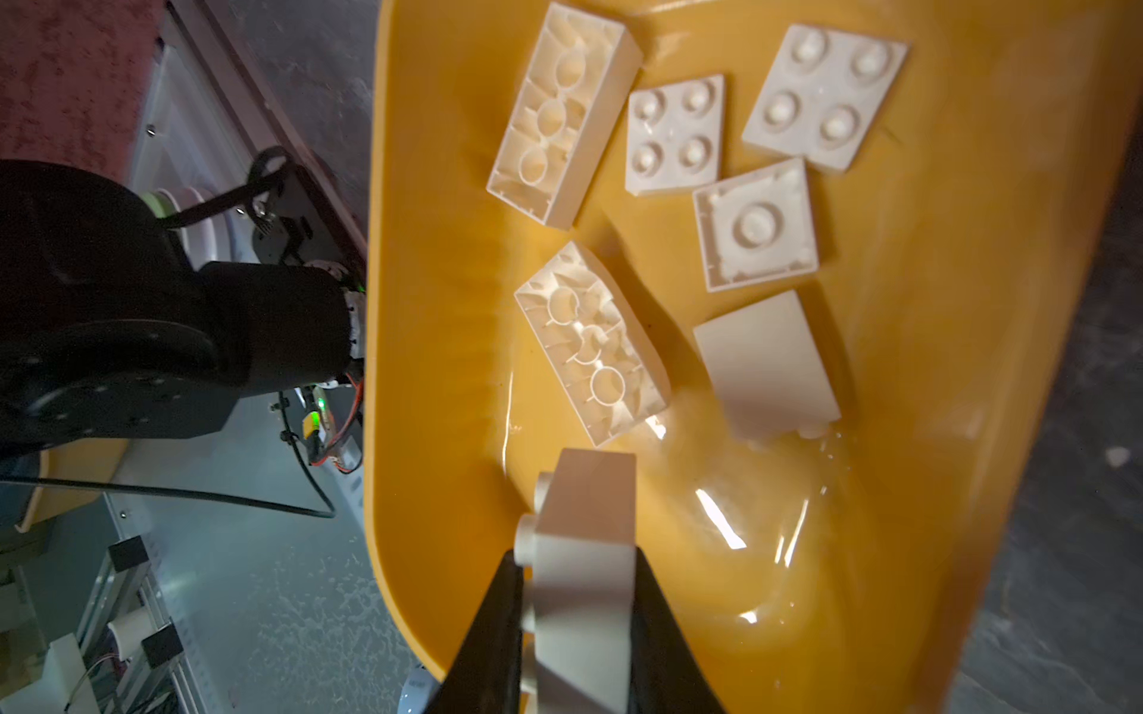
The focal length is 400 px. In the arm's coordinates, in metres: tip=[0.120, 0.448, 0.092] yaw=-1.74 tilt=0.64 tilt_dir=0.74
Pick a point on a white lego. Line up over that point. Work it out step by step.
White lego: at (585, 63)
Spot straight below the gripper: (655, 465)
Offset right in the image ≈ -0.020 m
Offset up in the image ≈ 0.138 m
Image right, in the arm's axes = (cos(yaw), sin(yaw)) = (cos(-1.74), sin(-1.74)) = (-0.168, -0.986)
Image up, in the arm's axes = (-sin(yaw), cos(yaw)) = (0.986, -0.168)
Move = offset right · image right + offset up · image up = -0.020 · (-0.168, -0.986) + 0.138 · (0.986, -0.168) = (0.139, -0.003) m
New position = tip + move = (0.120, 0.448) + (0.139, -0.003) = (0.259, 0.445) m
Length of the move = √(0.139² + (-0.003)²) = 0.139 m
Lined up before moving (within 0.02 m)? 0.139 ≥ 0.02, so no
